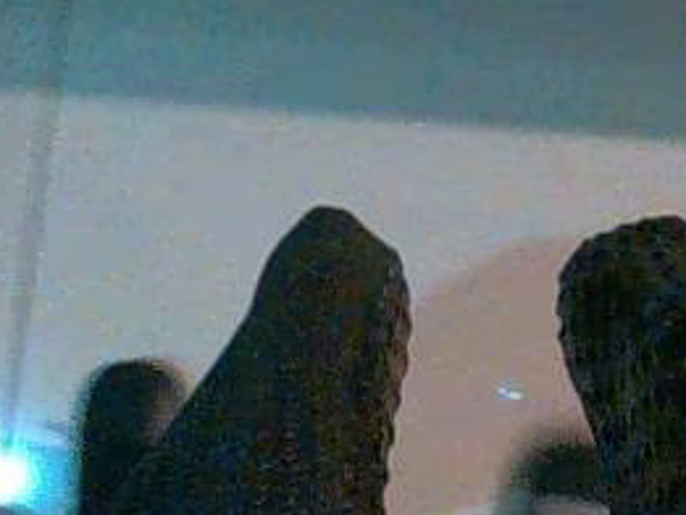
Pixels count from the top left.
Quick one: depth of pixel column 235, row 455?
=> approx. 0.068 m
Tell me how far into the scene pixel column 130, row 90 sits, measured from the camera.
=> approx. 0.669 m
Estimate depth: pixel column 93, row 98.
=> approx. 0.674 m
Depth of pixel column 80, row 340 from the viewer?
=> approx. 0.675 m
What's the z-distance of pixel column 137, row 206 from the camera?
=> approx. 0.667 m
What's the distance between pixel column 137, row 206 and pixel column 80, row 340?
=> approx. 0.090 m
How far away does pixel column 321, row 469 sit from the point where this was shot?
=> approx. 0.067 m
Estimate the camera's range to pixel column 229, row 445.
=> approx. 0.069 m
